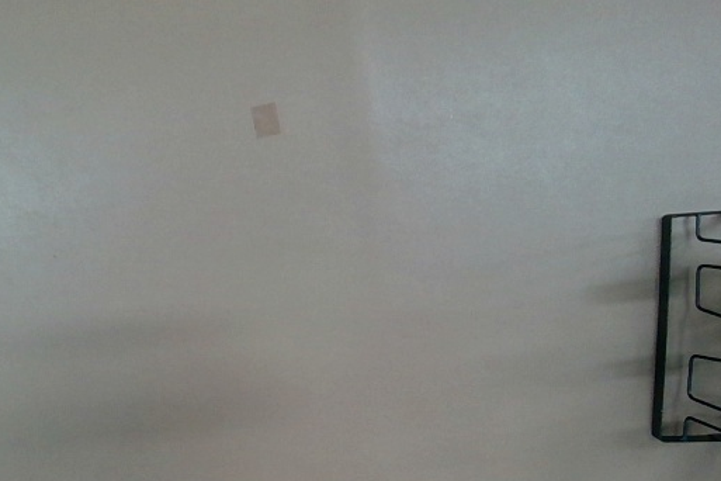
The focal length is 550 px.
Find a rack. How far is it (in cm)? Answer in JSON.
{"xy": [692, 335], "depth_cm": 53.2}
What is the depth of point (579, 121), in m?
0.508
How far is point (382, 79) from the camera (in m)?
0.511
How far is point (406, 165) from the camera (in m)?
0.521
